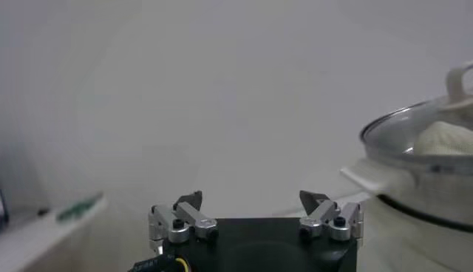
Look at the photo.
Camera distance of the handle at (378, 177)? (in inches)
10.5
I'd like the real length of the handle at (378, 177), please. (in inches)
3.0
